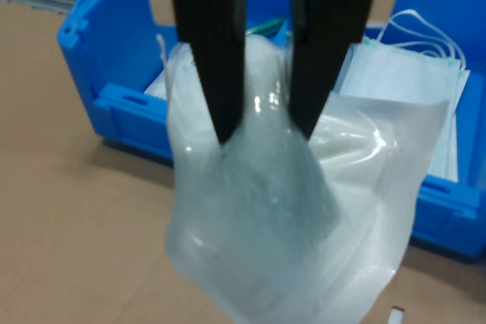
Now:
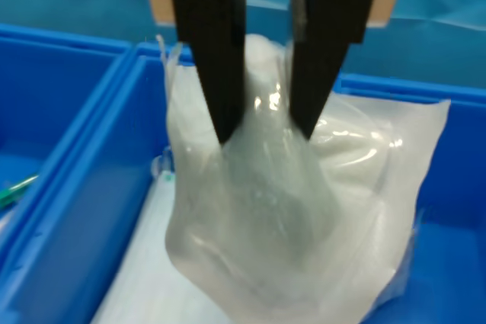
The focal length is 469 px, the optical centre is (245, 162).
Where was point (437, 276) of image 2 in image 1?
out of view
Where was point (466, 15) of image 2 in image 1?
out of view
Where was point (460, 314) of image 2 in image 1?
out of view
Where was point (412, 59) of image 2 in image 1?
out of view
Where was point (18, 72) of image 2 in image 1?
out of view
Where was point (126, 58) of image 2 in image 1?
out of view
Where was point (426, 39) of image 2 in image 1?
out of view
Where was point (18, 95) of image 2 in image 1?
out of view
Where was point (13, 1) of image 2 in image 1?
out of view
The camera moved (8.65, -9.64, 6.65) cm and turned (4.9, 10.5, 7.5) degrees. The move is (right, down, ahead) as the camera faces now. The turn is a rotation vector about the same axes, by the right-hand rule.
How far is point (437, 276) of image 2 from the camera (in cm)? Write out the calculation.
Same point in image 1: out of view, so can't triangulate
Estimated depth ~ 37.3 cm
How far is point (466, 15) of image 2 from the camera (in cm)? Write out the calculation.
Same point in image 1: out of view, so can't triangulate
Estimated depth ~ 44.0 cm
